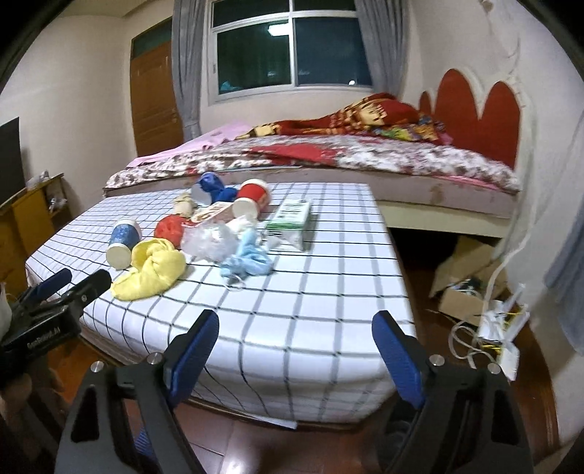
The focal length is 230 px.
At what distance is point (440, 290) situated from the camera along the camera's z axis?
71.5 cm

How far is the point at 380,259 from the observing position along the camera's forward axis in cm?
29.5

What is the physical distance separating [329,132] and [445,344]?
133.6cm

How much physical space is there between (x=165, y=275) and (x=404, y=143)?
117.9 cm

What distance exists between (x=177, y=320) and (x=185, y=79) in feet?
7.911

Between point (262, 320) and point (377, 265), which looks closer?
point (262, 320)

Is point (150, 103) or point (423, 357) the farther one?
point (150, 103)

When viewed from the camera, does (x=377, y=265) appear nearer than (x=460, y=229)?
Yes

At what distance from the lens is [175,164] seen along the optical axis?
74.1 cm

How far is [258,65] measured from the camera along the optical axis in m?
1.615

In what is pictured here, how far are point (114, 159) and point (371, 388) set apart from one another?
10.269ft

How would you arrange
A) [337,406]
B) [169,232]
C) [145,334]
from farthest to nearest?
[169,232] → [337,406] → [145,334]

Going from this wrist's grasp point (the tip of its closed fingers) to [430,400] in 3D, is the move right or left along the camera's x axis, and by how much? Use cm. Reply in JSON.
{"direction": "right", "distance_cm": 4.1}

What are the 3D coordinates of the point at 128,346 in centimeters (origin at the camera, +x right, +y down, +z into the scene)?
(-23.3, 13.4, 23.1)

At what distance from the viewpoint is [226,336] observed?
0.207 meters

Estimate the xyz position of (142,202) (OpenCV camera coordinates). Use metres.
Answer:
(-0.517, -0.167, 0.629)

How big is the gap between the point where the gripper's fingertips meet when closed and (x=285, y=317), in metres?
0.102

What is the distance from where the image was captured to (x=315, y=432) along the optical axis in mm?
422

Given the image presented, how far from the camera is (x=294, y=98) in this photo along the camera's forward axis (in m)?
1.739

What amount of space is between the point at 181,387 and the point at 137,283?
0.283 meters

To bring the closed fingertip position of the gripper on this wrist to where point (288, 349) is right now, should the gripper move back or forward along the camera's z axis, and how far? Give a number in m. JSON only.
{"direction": "forward", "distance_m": 0.064}

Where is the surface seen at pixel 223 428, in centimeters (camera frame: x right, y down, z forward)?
(-18.3, 46.2, 42.7)

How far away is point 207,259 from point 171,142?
2.434 m

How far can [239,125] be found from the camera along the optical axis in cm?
165.4

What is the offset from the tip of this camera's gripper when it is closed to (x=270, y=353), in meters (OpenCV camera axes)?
(-0.023, 0.059, 0.064)

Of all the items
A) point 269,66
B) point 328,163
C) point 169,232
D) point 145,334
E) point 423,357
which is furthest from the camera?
point 269,66

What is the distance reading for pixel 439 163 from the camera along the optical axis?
59.7cm
